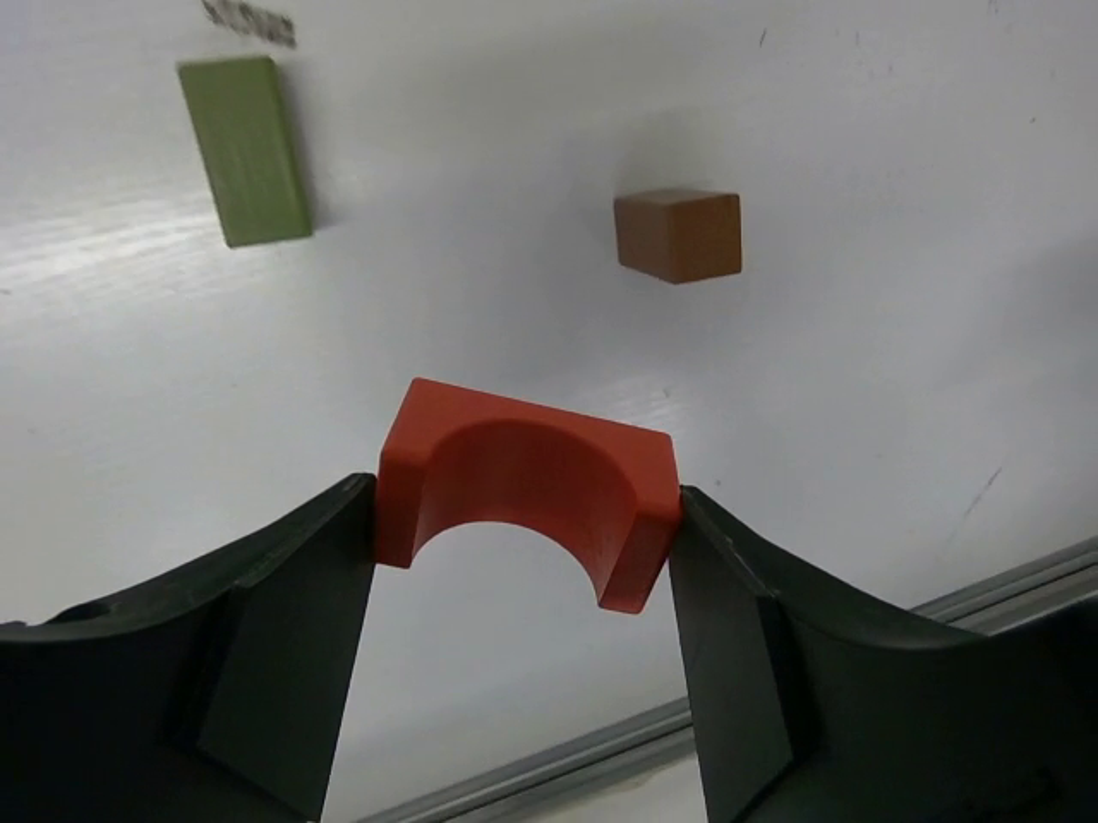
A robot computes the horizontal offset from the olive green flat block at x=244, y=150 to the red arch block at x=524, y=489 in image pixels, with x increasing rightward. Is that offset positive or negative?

positive

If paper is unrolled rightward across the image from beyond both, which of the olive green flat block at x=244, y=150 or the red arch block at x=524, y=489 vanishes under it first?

the olive green flat block

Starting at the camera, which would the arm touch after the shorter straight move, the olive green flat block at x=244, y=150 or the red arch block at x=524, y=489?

the red arch block

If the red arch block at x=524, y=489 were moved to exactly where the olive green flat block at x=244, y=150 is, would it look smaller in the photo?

yes

